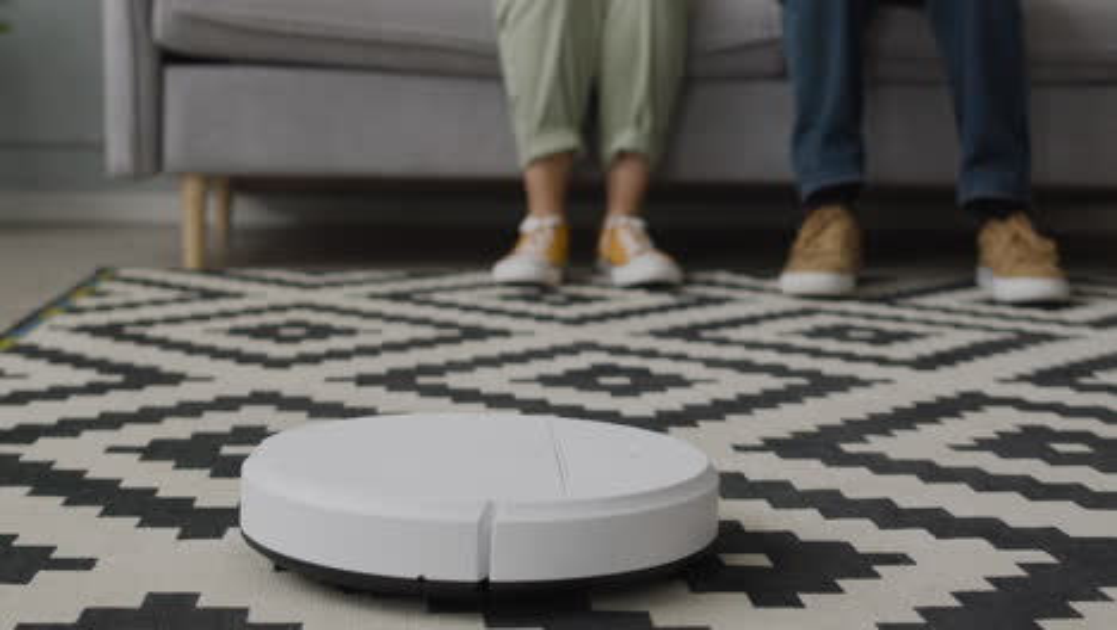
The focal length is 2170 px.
In this image, is the brown shoe at column 824, row 256 narrower than 0.073 metres? Return a boolean. false
distance camera the wooden sofa leg at column 194, row 220
Measure in meters. Just the number. 3.15
So how far away from us is the brown shoe at column 824, row 256 in this picture? Measure in meters. Just the number. 2.91
Give me the longest visible dimension of the robot vacuum cleaner. Measure in meters. Just the number. 0.36
